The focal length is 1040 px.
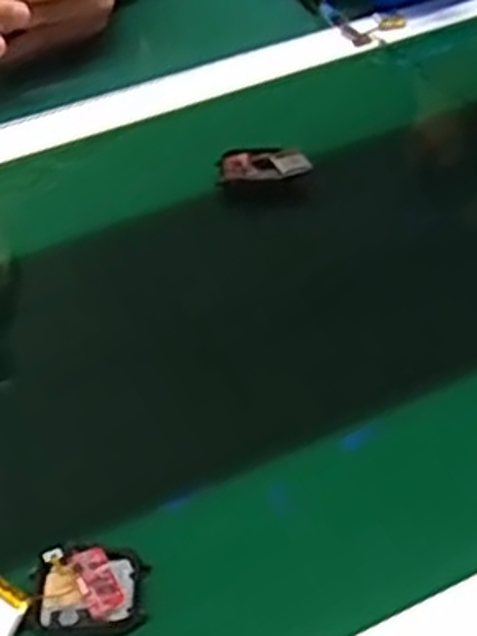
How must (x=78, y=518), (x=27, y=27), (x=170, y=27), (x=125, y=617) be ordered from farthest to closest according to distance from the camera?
1. (x=78, y=518)
2. (x=170, y=27)
3. (x=27, y=27)
4. (x=125, y=617)

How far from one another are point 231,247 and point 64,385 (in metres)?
0.30

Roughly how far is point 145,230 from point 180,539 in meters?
0.98

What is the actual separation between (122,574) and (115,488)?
1.10 m

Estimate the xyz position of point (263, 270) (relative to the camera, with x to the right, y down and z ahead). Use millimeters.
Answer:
(35, -66, 1431)

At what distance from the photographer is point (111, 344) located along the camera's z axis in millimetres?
1472

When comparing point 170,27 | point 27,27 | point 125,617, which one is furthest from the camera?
point 170,27

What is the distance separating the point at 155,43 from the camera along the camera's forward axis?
0.87 m

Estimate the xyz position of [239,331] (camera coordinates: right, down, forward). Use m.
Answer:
(0.001, 0.019, 1.483)

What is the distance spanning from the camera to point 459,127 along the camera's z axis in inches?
52.54

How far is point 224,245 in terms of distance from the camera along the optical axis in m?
1.41

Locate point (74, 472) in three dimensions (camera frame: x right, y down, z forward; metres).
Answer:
(-0.231, 0.218, 1.474)

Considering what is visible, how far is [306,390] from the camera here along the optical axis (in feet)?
4.93

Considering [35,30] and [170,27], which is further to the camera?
[170,27]

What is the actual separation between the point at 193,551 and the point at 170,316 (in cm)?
105.0

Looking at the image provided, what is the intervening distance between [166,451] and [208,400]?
0.330 feet

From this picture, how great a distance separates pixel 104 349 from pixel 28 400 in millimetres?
127

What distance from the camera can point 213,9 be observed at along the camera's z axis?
87.3 cm

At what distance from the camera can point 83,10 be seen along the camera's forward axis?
734mm

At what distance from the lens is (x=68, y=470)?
4.811 feet

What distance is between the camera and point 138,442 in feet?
5.00

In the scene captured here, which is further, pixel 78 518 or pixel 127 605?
pixel 78 518
